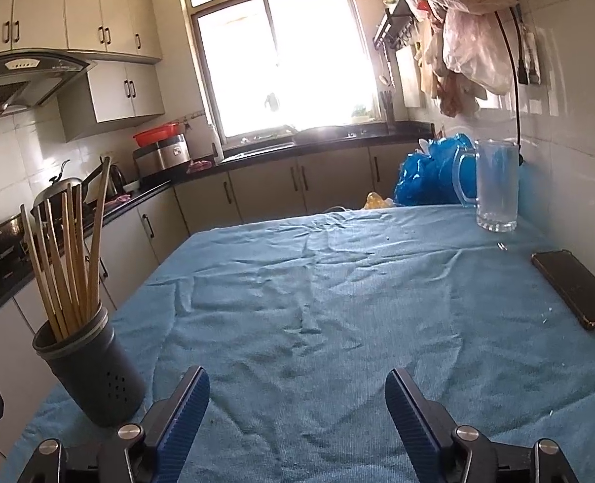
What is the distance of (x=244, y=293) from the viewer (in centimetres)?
38.8

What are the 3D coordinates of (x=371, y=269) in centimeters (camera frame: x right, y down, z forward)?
(9.7, 3.5, 38.7)

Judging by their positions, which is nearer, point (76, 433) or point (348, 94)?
point (76, 433)

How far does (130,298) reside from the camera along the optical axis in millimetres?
436

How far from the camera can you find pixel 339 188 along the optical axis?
1512 millimetres

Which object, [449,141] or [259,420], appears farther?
[449,141]

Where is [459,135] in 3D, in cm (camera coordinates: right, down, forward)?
(39.1, -27.7, 64.0)

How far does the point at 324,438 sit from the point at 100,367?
0.622ft

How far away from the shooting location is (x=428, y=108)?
130.7 cm

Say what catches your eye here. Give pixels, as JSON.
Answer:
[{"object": "bright window", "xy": [282, 59]}]

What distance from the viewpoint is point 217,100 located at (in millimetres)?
2015

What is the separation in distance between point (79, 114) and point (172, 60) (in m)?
0.849

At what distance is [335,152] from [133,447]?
59.00 inches

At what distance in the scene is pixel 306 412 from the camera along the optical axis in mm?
204

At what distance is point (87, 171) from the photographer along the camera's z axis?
154.6 centimetres

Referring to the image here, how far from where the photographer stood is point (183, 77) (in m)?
1.862

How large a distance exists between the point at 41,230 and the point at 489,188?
616 millimetres

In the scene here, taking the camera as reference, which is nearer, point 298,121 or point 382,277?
point 382,277
